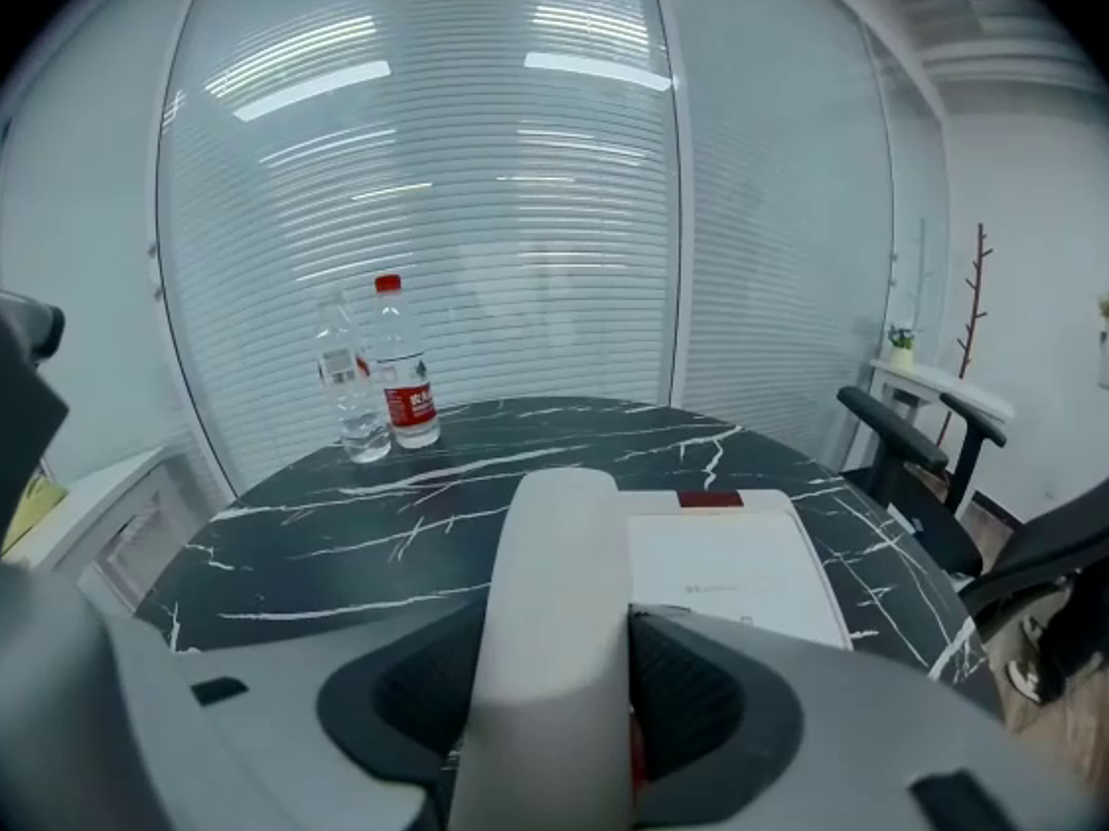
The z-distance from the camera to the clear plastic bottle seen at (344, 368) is 30 centimetres.
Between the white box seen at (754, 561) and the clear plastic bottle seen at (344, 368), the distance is 42 centimetres.
